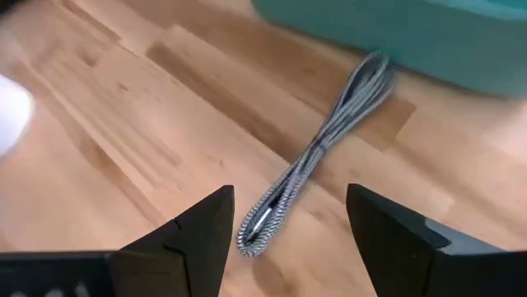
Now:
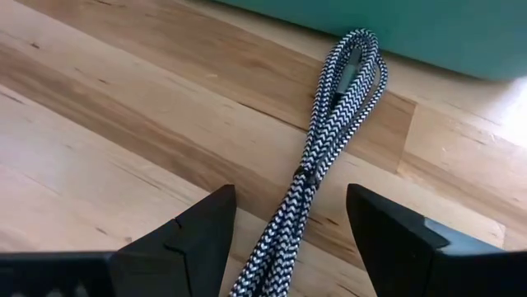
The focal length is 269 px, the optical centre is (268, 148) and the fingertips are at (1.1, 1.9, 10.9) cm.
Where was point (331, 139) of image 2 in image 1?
[339, 121]
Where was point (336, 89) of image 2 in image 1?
[352, 90]
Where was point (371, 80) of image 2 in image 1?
[379, 86]
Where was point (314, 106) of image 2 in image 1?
[335, 100]
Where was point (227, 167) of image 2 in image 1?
[278, 133]
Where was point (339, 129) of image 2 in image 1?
[347, 116]
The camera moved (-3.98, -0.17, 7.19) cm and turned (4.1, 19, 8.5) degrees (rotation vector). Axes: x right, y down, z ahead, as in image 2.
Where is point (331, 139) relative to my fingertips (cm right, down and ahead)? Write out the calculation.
In image 1: (339, 121)
Lens distortion: small
Without the rotation = (339, 121) rotated by (-4.1, -19, -8.5) degrees = (245, 138)
Shift in x = 245 - 331 = -86 px
Pixels from centre = 245 - 268 = -23 px
Depth = (focal length · move right - pixels from centre · move ahead) / shift = (269 · (-3.98) - (-23) · 7.19) / (-86) = (-1070.62 - (-165.37)) / (-86) = -905.25 / (-86) = 10.5 cm
Right of the camera = (x - centre x) · depth / focal length = (331 - 268) · 10.5 / 269 = 2.5 cm
Down from the camera = (y - centre y) · depth / focal length = (139 - 148) · 10.5 / 269 = -0.4 cm
From the fingertips = (right, down, depth) - fingertips = (2.5, -0.4, 10.5) - (1.1, 1.9, 10.9) = (1.4, -2.3, -0.4) cm
Between the fingers? no
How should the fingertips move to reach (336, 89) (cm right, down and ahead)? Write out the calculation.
In image 1: (352, 90)
Lens distortion: small
Without the rotation = (352, 90) rotated by (-4.1, -19, -8.5) degrees = (253, 107)
Shift in x = 253 - 336 = -83 px
Pixels from centre = 253 - 268 = -15 px
Depth = (focal length · move right - pixels from centre · move ahead) / shift = (269 · (-3.98) - (-15) · 7.19) / (-83) = (-1070.62 - (-107.85)) / (-83) = -962.77 / (-83) = 11.6 cm
Right of the camera = (x - centre x) · depth / focal length = (336 - 268) · 11.6 / 269 = 2.9 cm
Down from the camera = (y - centre y) · depth / focal length = (89 - 148) · 11.6 / 269 = -2.5 cm
From the fingertips = (right, down, depth) - fingertips = (2.9, -2.5, 11.6) - (1.1, 1.9, 10.9) = (1.8, -4.4, 0.7) cm
Between the fingers? no
